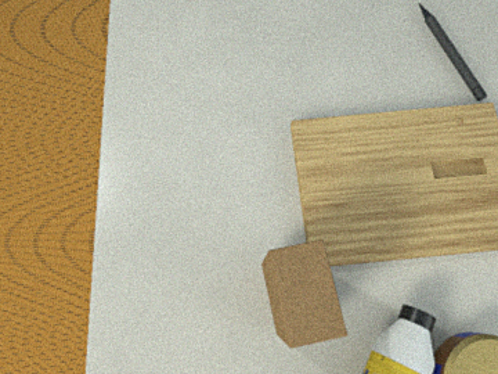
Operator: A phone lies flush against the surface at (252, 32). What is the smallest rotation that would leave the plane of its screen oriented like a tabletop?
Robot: 0 degrees
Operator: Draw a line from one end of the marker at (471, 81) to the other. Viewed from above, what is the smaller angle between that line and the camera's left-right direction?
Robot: 65 degrees
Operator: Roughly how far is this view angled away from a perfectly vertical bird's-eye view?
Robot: 16 degrees
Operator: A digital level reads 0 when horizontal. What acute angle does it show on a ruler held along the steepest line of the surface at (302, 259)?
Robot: 0 degrees
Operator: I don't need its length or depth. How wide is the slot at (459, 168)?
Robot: 18 mm
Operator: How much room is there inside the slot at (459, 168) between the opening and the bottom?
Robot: 10 mm
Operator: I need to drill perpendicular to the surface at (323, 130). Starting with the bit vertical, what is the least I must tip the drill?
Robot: 0 degrees
